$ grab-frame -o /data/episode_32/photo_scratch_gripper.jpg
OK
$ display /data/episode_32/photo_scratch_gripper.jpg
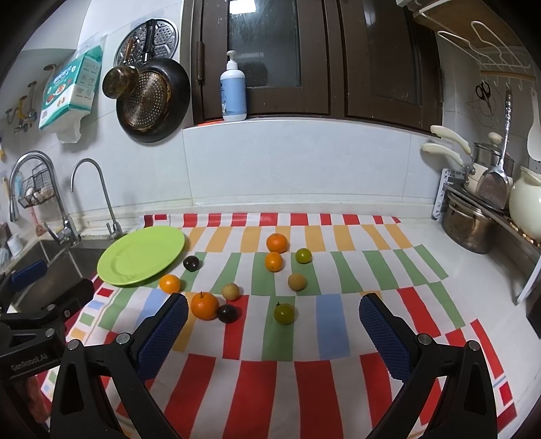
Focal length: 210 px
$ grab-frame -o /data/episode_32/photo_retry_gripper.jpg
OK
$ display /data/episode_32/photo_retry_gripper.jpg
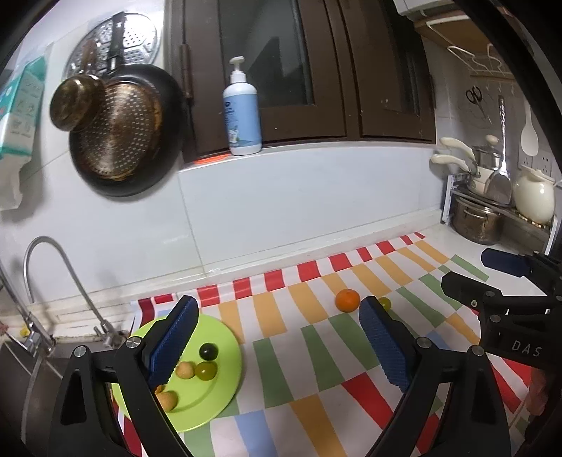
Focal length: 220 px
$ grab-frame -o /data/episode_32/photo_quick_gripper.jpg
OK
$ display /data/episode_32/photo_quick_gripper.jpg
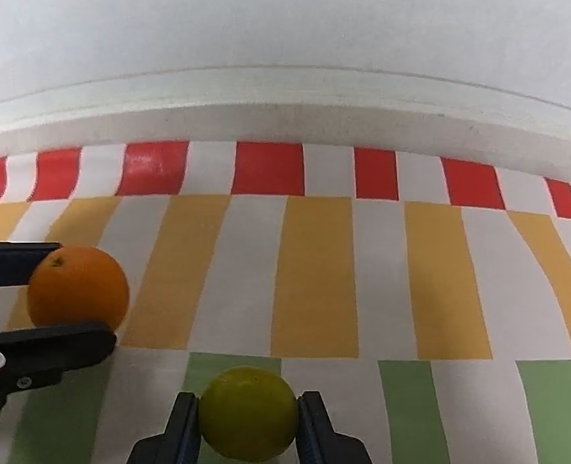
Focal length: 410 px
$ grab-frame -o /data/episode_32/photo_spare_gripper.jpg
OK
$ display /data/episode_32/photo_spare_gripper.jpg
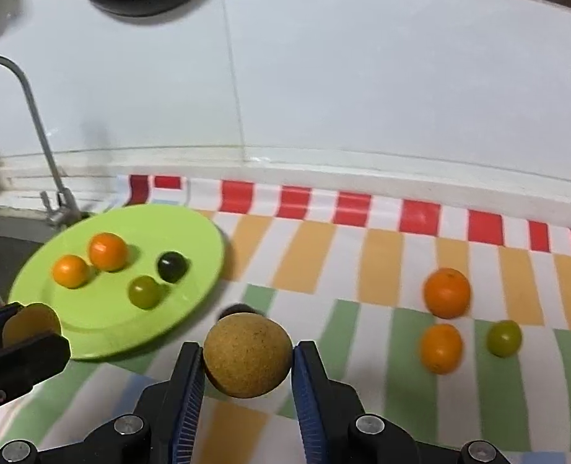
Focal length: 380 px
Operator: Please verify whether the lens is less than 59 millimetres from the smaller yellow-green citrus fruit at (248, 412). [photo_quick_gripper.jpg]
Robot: No.
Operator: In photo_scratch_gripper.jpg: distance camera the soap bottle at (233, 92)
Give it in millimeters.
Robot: 400 millimetres from the camera.
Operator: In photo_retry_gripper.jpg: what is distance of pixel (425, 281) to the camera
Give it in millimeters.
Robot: 364 millimetres, roughly.
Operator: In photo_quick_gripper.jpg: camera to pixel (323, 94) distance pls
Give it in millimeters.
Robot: Roughly 252 millimetres.
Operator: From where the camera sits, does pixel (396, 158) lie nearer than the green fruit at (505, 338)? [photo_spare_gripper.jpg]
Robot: No.
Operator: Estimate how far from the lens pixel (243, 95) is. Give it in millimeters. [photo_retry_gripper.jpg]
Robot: I'd say 304 millimetres.
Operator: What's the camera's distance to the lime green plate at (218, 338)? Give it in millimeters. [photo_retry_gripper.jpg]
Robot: About 298 millimetres from the camera.
